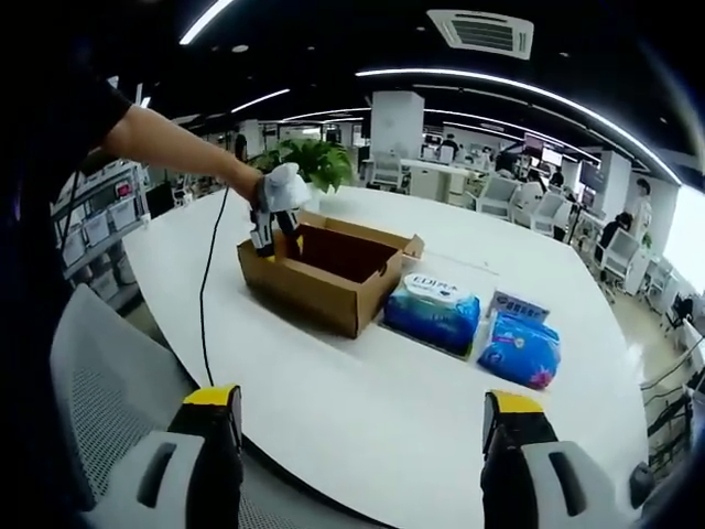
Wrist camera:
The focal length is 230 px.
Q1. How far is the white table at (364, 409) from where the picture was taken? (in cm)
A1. ~25.1 centimeters

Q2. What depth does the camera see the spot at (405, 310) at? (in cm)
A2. ~34.6 centimeters

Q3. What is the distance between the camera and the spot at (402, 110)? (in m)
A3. ~4.383 meters

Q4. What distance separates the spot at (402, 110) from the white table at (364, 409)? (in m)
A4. ~6.005 meters

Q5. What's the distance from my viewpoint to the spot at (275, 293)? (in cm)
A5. ~40.3 centimeters

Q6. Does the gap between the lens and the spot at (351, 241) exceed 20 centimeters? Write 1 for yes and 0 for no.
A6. 1

